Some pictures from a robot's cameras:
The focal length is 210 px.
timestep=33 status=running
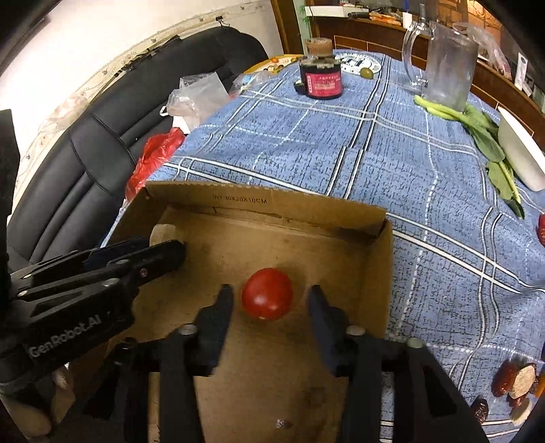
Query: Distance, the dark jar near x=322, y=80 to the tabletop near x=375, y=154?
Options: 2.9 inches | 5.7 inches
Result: 5.7 inches
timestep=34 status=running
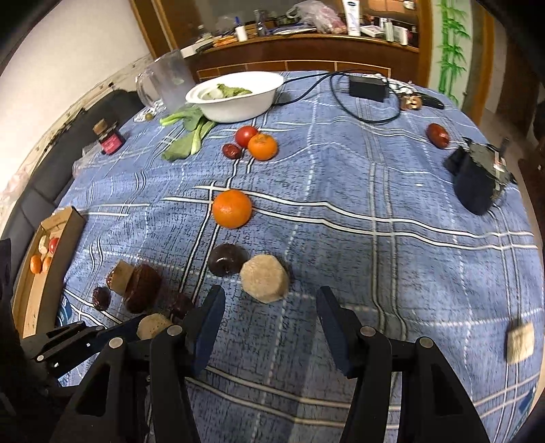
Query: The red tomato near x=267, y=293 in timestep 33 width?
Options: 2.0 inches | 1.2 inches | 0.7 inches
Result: 1.2 inches
